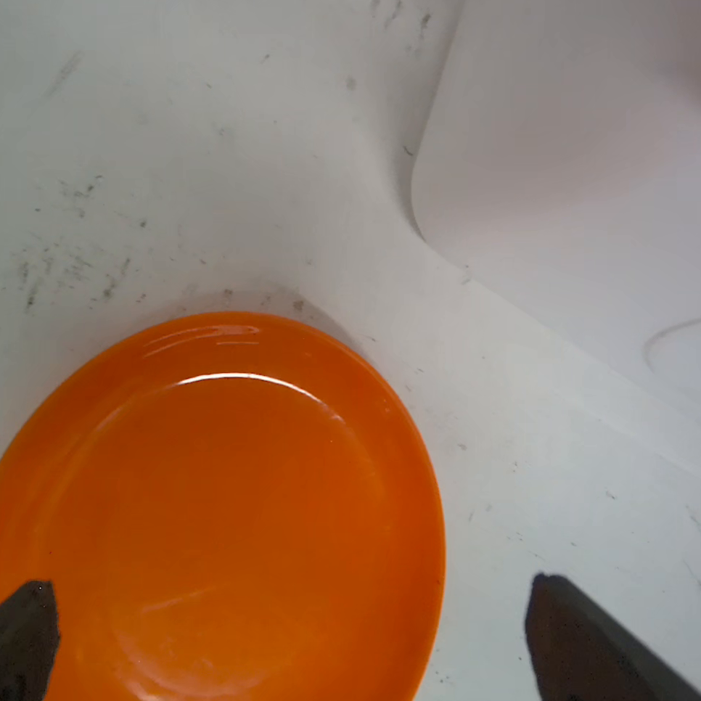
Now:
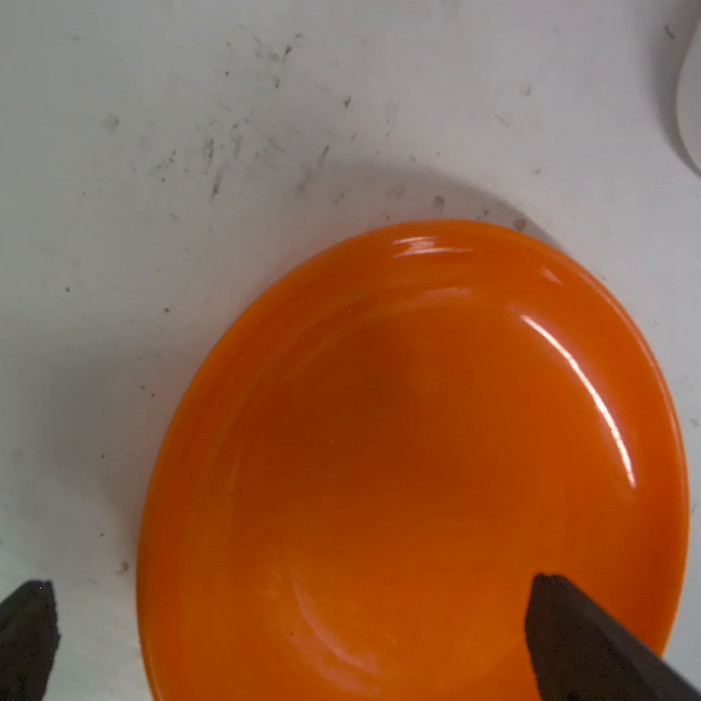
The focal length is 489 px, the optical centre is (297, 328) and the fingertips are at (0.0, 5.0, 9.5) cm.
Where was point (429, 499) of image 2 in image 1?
[234, 536]
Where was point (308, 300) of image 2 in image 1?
[110, 384]
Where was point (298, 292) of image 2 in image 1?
[99, 379]
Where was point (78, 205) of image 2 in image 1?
out of view
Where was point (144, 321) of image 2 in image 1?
out of view
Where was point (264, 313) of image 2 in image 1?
[70, 398]
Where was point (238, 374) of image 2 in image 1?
[49, 450]
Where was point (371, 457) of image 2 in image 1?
[179, 506]
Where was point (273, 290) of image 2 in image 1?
[79, 379]
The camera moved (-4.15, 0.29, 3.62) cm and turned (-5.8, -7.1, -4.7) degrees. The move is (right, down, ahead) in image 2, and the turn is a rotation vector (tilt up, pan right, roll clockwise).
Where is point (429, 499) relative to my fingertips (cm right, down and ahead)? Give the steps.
In image 1: (234, 536)
Lens distortion: small
Without the rotation = (234, 536) rotated by (5.8, 7.1, 4.7) degrees = (282, 475)
Parallax in x = 282 - 429 = -147 px
Pixels from centre = 282 - 297 = -15 px
Depth = (focal length * move right - pixels from centre * move ahead) / parallax = (489 * (-4.15) - (-15) * 3.62) / (-147) = (-2029.35 - (-54.3)) / (-147) = -1975.05 / (-147) = 13.4 cm
Right of the camera ≈ 3.7 cm
Down from the camera ≈ 4.4 cm
Offset = (right, down, depth) - fingertips = (3.7, 4.4, 13.4) - (0.0, 5.0, 9.5) = (3.7, -0.6, 3.9) cm
Between the fingers? no
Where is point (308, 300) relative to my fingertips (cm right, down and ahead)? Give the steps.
In image 1: (110, 384)
Lens distortion: small
Without the rotation = (110, 384) rotated by (5.8, 7.1, 4.7) degrees = (176, 321)
Parallax in x = 176 - 308 = -132 px
Pixels from centre = 176 - 297 = -121 px
Depth = (focal length * move right - pixels from centre * move ahead) / parallax = (489 * (-4.15) - (-121) * 3.62) / (-132) = (-2029.35 - (-438.02)) / (-132) = -1591.33 / (-132) = 12.1 cm
Right of the camera = (x - centre x) * depth / focal length = (308 - 297) * 12.1 / 489 = 0.3 cm
Down from the camera = (y - centre y) * depth / focal length = (300 - 328) * 12.1 / 489 = -0.7 cm
Offset = (right, down, depth) - fingertips = (0.3, -0.7, 12.1) - (0.0, 5.0, 9.5) = (0.3, -5.7, 2.6) cm
Between the fingers? no
